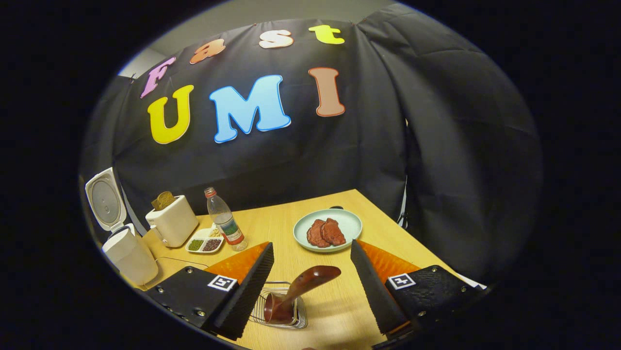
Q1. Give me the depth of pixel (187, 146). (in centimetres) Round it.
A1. 55

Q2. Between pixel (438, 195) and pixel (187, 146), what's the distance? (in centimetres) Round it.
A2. 112

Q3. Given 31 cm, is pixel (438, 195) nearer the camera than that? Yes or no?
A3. No.

